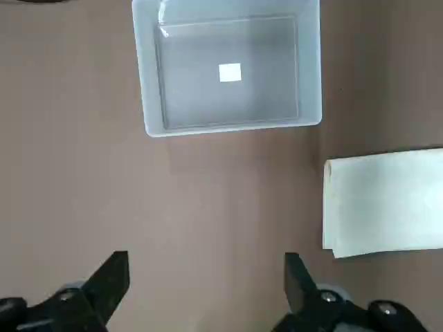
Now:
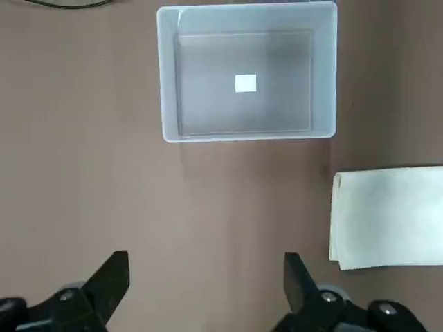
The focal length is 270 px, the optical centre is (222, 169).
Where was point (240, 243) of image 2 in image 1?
[232, 235]
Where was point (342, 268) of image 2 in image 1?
[336, 256]
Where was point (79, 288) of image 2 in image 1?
on the gripper
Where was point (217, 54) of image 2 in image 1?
[199, 43]
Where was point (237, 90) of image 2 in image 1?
[221, 80]
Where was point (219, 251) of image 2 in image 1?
[211, 244]
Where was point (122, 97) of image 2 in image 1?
[104, 92]
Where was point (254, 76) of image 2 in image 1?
[238, 64]
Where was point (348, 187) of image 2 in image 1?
[339, 175]
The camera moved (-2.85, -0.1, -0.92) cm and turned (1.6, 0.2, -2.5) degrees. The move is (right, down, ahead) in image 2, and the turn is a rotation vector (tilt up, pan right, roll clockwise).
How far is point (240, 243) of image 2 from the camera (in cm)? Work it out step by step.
Same point in image 1: (232, 235)
Lens distortion: small
Corrected for the turn = (232, 235) rotated by (-1.6, -0.2, 2.5) degrees = (228, 243)
Disparity in x = 228 − 240 = -12 px
Pixels from centre = 228 − 222 = 6 px
Depth = (focal length × move right − pixels from centre × move ahead) / disparity = (270 × (-2.85) − 6 × (-0.92)) / (-12) = (-769.5 − (-5.52)) / (-12) = -763.98 / (-12) = 63.7 cm
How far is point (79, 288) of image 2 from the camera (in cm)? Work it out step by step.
Same point in image 1: it moves with the camera, so can't triangulate
Estimated depth ≈ 10.5 cm
